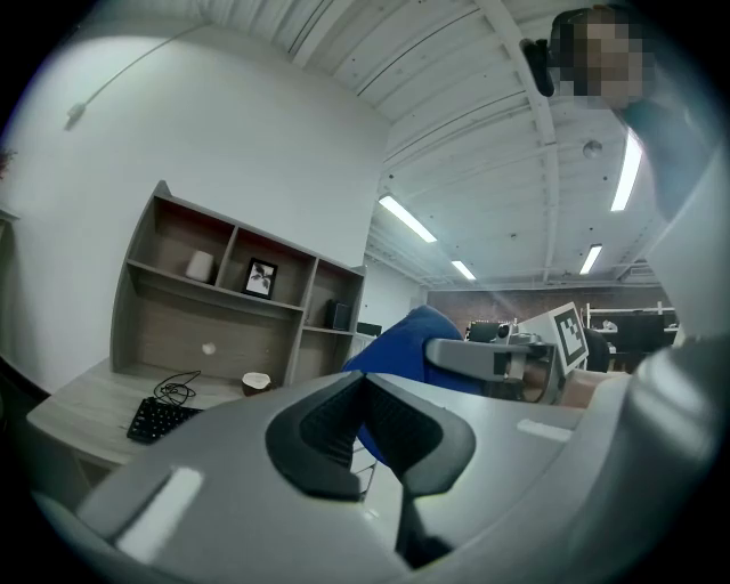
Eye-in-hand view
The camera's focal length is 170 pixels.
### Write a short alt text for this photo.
Fisheye view from a gripper in an office-like room, with a desk, a shelf hutch and a keyboard on the left and a person at the upper right.

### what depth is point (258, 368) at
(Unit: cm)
Estimated at 60.9 cm.

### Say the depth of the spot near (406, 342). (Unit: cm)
The depth is 15.3 cm.

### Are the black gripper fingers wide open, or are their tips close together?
The tips of the gripper fingers are close together, so it looks closed or nearly closed.

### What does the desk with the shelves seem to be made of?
It seems to be made of wood or a wood-look board with a greyish grain.

